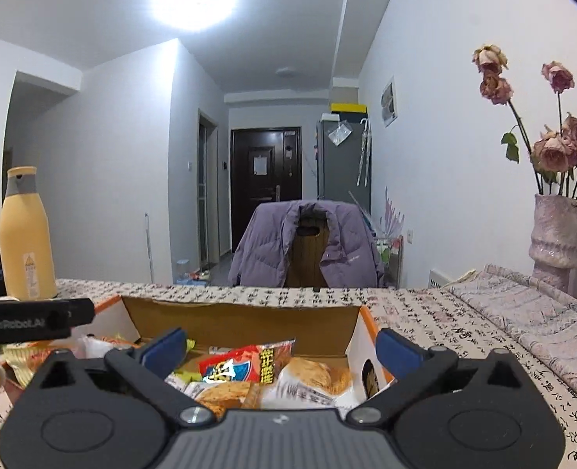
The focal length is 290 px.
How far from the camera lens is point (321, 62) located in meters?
3.244

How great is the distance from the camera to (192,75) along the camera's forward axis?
2.944 meters

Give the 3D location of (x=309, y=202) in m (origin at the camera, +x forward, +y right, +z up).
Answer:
(1.148, 0.083, 0.128)

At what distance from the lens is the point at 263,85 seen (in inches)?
160.50

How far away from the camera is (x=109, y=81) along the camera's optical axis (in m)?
2.450

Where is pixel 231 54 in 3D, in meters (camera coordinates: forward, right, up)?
(2.992, -0.665, 2.199)

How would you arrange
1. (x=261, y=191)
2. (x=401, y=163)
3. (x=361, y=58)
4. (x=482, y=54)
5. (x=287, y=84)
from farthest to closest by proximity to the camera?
(x=261, y=191) → (x=287, y=84) → (x=361, y=58) → (x=401, y=163) → (x=482, y=54)

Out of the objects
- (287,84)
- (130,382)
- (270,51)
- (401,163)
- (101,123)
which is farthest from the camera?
(287,84)

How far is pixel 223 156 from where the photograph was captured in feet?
14.369

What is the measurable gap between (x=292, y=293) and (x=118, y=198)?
8.878 ft

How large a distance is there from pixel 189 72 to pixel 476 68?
3.027 meters

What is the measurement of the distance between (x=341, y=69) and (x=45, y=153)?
3779 mm

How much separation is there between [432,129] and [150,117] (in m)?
2.490

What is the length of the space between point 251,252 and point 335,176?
2.045m

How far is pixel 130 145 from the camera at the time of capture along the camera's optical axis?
8.298ft

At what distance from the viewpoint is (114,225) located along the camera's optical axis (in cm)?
262.2

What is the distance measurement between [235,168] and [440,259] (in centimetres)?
397.9

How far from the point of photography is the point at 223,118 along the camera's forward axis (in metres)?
4.330

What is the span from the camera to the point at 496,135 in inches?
30.99

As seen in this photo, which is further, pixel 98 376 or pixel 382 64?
pixel 382 64

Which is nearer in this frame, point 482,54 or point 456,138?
point 482,54

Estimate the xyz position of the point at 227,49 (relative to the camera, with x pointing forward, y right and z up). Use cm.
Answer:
(284.1, -68.9, 218.2)

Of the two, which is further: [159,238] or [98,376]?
[159,238]
